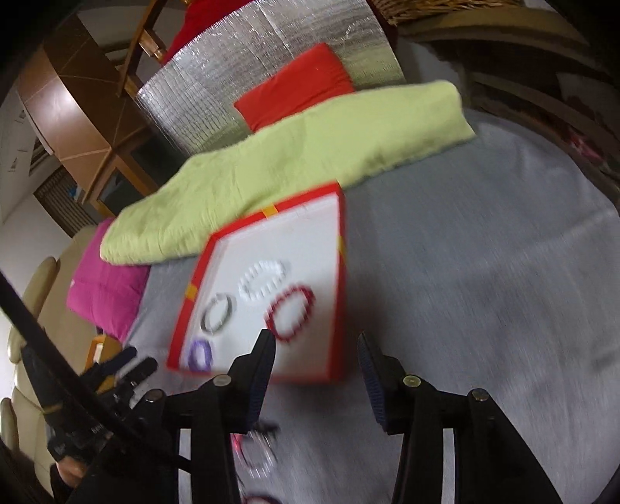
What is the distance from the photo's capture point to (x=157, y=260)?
1.543 feet

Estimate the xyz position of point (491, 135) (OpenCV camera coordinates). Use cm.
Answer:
(29.4, -22.8, 26.3)

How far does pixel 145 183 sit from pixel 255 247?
800mm

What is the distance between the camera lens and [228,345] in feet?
0.915

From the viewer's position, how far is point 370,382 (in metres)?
0.090

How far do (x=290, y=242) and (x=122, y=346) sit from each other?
58.3 centimetres

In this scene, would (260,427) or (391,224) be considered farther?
(391,224)

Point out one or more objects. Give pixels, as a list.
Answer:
- red bead bracelet (291,313)

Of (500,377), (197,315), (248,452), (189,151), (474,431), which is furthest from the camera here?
(189,151)

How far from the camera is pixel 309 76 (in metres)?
0.586

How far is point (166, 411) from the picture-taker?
2.38 inches

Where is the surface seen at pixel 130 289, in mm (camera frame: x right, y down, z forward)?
(-507, 44, 514)

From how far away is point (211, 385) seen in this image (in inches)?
2.89

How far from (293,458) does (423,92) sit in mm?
493

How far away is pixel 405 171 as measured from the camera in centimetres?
32.1

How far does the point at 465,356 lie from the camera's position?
0.503 feet

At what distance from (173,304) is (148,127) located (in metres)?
0.930

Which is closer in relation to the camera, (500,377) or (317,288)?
(500,377)
